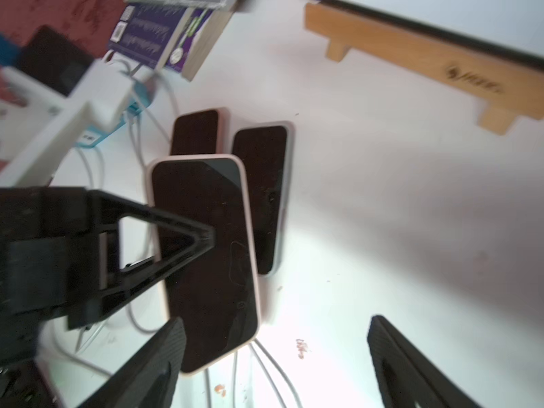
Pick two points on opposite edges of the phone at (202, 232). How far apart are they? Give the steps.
Real span ≈ 15.2 cm
Edges: (192, 155), (220, 358)
Span in pixels = √((220 − 192)² + (358 − 155)²) = 205 px
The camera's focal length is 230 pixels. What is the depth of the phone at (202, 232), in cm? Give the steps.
Distance = focal length × real span / span in pixels = 230 × 15.2 / 205 = 17.1 cm
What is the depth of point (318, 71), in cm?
25.3
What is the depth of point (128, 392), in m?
0.062
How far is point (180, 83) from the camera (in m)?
0.347
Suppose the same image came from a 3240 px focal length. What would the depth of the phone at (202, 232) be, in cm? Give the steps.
Distance = focal length × real span / span in pixels = 3240 × 15.2 / 205 = 240.2 cm
